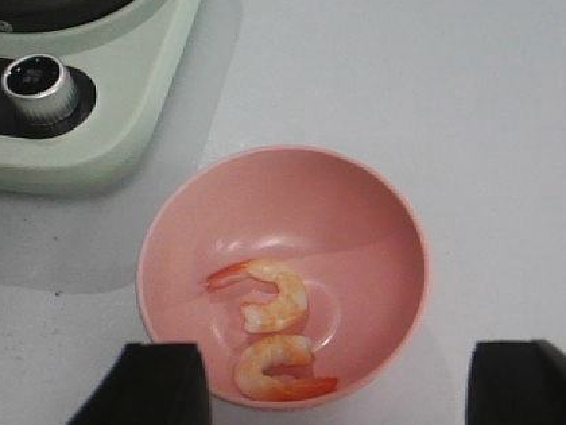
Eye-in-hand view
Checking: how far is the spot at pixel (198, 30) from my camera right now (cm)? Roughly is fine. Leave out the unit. 47
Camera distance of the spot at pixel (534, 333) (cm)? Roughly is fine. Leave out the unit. 34
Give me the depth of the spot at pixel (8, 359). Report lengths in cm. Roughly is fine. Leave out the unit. 35
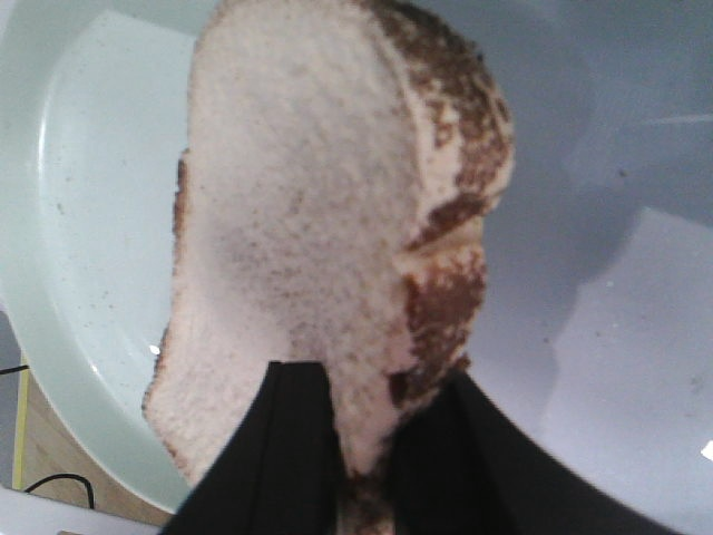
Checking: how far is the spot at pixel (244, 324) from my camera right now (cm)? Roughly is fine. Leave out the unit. 13
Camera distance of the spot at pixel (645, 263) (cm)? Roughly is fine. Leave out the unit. 12
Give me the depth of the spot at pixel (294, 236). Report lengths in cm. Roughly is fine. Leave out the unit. 11
